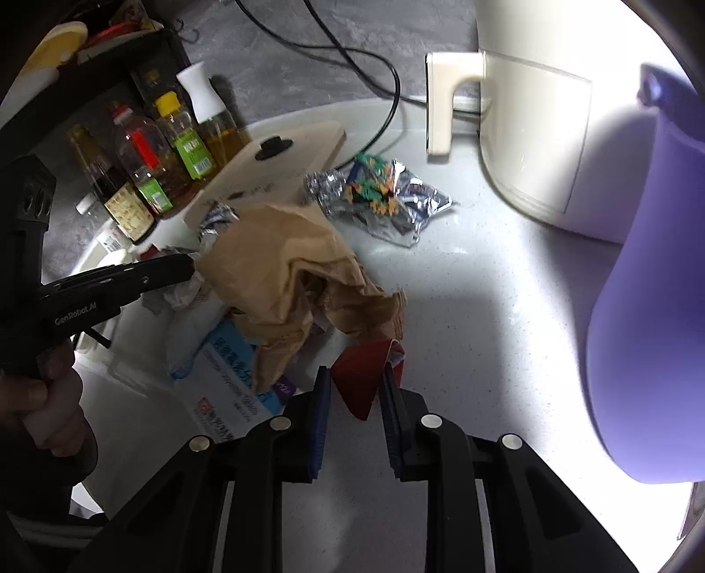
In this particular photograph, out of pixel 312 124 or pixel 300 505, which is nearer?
pixel 300 505

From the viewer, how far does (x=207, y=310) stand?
169mm

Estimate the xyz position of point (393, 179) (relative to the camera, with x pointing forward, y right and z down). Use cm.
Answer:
(18.7, 3.0, -9.1)

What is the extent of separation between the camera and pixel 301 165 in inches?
10.66

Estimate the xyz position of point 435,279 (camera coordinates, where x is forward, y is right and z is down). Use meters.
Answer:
(0.183, 0.057, -0.015)

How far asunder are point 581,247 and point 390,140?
0.27 meters

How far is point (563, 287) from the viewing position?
0.508 ft

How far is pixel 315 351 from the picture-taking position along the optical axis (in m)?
0.17

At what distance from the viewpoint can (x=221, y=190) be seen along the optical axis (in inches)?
11.51

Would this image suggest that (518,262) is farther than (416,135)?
No

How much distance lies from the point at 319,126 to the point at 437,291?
0.32 meters

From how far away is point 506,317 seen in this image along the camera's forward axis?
155 millimetres

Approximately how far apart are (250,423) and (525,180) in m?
0.26

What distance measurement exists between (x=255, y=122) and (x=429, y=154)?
31.5cm

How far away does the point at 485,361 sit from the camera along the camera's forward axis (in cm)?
14.4

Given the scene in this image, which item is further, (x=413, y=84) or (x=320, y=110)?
(x=320, y=110)

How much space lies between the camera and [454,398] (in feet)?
0.45

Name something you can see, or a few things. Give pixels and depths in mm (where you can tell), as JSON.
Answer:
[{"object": "red wrapper", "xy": [363, 378], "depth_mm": 117}, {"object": "lilac bin", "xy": [651, 331]}, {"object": "printed white packet", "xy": [229, 378], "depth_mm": 145}, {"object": "crumpled brown paper bag", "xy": [287, 273], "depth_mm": 109}]
